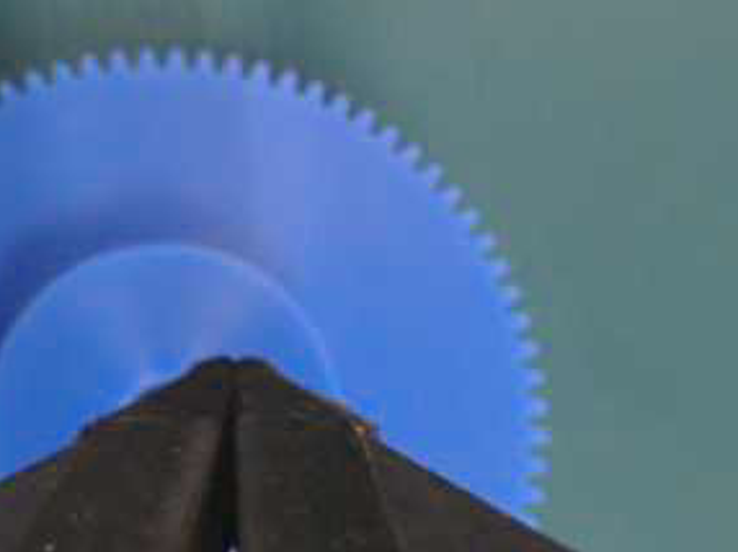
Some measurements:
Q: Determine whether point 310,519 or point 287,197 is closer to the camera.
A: point 310,519
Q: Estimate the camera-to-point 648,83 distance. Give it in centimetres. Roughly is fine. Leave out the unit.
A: 29
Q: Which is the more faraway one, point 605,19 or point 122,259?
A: point 605,19
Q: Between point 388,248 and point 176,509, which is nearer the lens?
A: point 176,509
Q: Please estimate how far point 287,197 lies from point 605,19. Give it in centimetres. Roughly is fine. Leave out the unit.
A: 7
